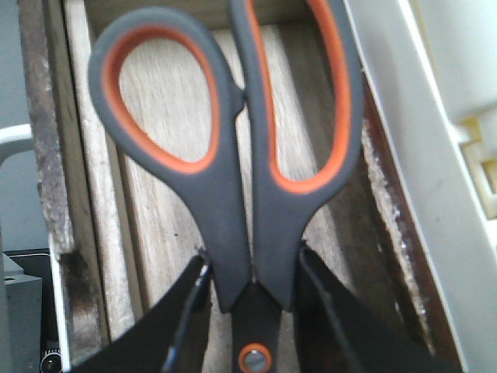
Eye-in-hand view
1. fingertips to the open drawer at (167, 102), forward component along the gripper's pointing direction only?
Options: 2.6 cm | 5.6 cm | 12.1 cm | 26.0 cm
12.1 cm
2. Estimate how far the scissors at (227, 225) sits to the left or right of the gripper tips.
left by 0.7 cm
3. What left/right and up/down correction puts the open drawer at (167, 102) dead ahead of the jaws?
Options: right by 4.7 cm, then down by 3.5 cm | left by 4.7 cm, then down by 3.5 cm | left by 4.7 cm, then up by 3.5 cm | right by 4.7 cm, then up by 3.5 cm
left by 4.7 cm, then up by 3.5 cm
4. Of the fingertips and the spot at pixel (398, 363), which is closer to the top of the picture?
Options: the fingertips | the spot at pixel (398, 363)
the fingertips
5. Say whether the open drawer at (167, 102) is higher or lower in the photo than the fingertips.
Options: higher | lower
higher
